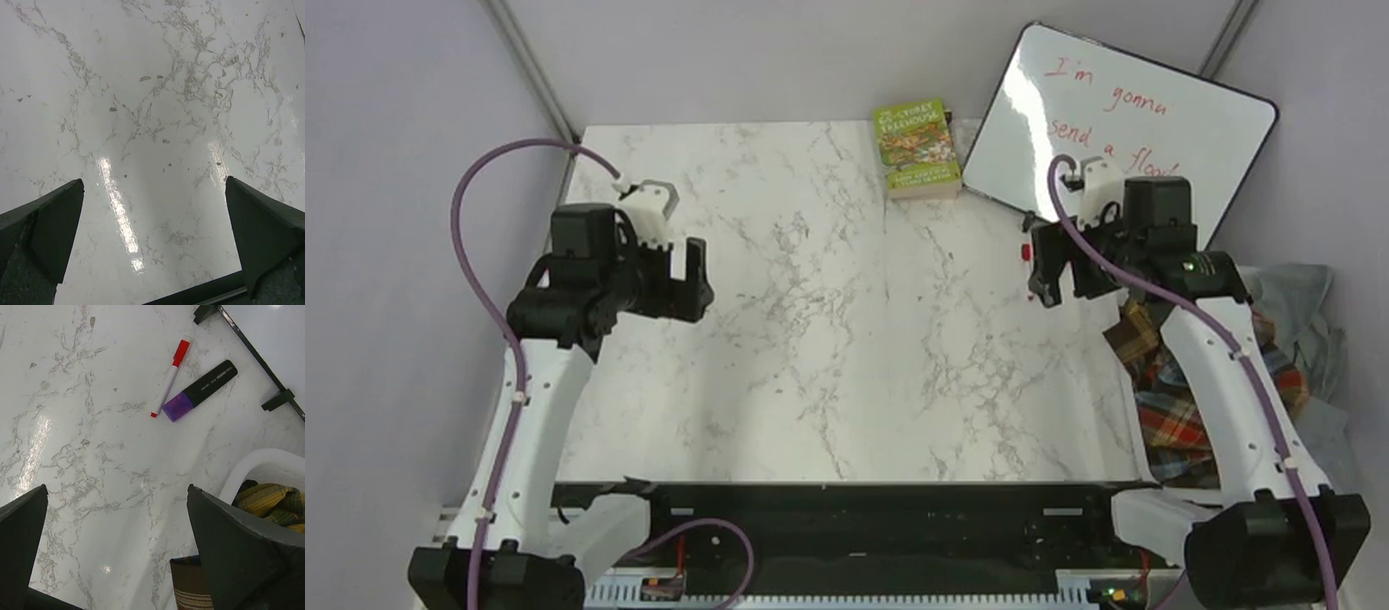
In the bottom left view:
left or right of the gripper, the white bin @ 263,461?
right

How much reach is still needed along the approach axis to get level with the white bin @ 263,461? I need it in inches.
2.6

